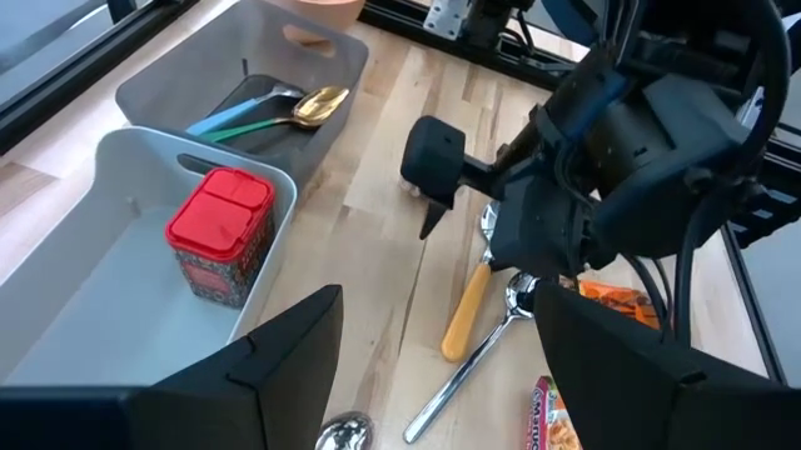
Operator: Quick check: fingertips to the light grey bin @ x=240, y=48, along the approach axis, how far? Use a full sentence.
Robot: Along the tool axis, the light grey bin @ x=240, y=48 sits beyond the tool tip by 36.4 centimetres.
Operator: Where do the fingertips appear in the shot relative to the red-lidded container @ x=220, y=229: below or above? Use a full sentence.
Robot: The fingertips appear below the red-lidded container @ x=220, y=229 in the shot.
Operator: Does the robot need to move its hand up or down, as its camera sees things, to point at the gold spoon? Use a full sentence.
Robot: For pointing at the gold spoon, the required shift in the wrist image is up.
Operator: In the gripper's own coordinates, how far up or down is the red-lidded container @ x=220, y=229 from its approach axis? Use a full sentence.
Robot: The up/down offset of the red-lidded container @ x=220, y=229 from the tool axis, in the end effector's frame, is 2.9 centimetres down.
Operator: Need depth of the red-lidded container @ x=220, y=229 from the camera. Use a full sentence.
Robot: The red-lidded container lies at roughly 24.7 centimetres from the camera.
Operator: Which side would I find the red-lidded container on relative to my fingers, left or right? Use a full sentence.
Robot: Relative to the end effector, the red-lidded container falls on the left.
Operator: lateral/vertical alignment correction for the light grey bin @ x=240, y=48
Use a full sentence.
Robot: In the wrist camera view, aligning the jaws with the light grey bin @ x=240, y=48 takes a move of 18.3 centimetres left and 9.0 centimetres up.
